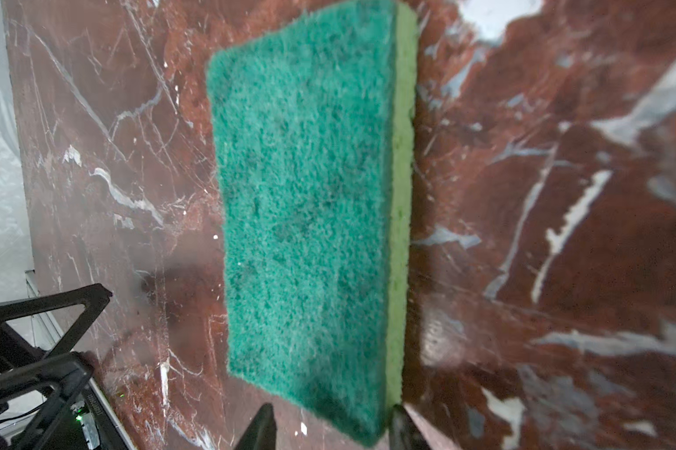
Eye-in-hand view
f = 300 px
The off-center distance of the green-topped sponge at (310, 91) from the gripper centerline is 0.003 m left.
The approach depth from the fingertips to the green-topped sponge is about 0.031 m.
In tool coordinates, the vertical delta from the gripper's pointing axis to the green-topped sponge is 0.086 m up.
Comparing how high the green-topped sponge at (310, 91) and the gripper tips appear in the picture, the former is higher.
